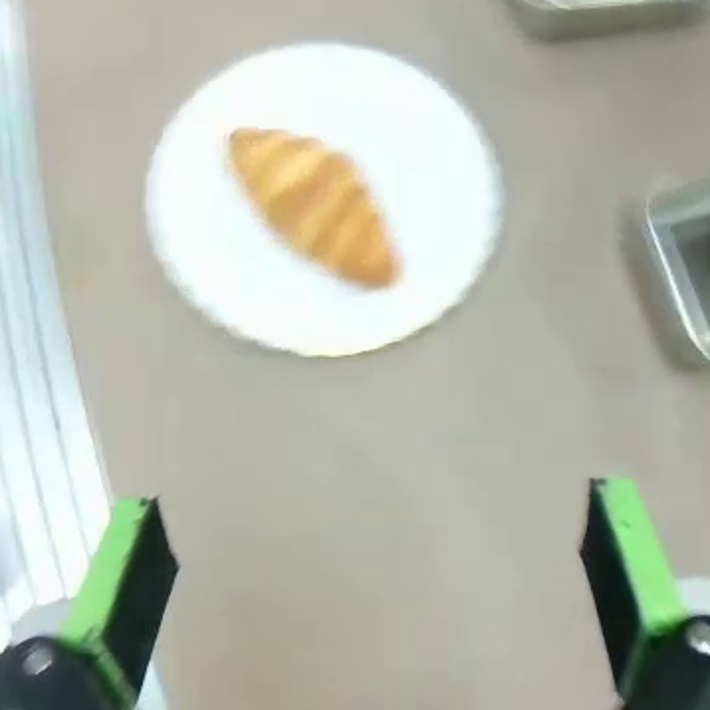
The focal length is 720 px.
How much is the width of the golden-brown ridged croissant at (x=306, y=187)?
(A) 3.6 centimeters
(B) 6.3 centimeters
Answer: B
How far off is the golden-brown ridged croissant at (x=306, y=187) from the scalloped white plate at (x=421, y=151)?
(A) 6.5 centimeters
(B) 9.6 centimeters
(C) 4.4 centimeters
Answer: B
